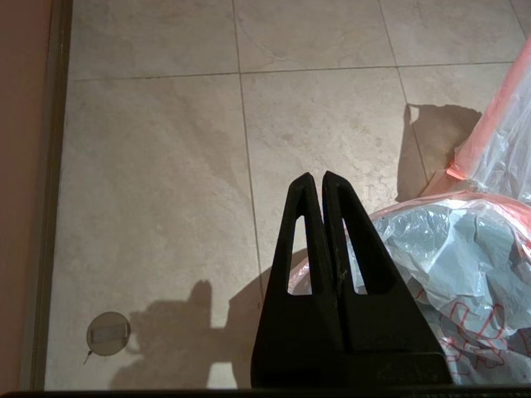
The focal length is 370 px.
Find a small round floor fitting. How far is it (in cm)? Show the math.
Position in the image: (108, 333)
Opposite edges: (86, 336), (131, 331)
Size in the image = sqrt((131 - 86)^2 + (336 - 331)^2) = 45 px
Actual size: about 6.2 cm
Depth = focal length * actual size / size in the image = 370 * 6.2 / 45 = 51.0 cm
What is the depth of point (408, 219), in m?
0.31
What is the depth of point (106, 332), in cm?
52.3
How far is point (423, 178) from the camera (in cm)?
65.5
